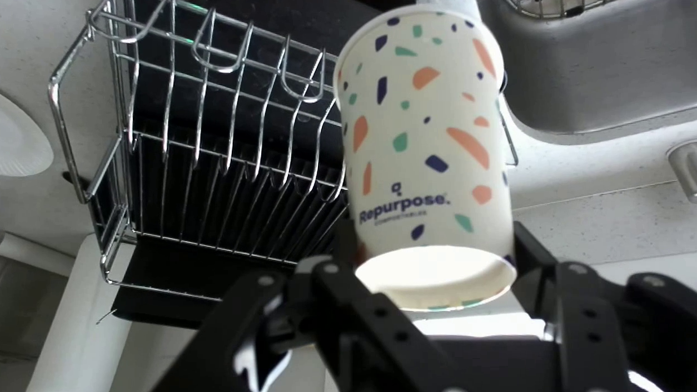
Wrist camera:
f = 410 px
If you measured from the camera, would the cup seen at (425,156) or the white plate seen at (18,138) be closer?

cup

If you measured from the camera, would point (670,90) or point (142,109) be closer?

point (142,109)

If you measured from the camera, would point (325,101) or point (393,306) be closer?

point (393,306)

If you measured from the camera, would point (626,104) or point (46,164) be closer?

point (626,104)

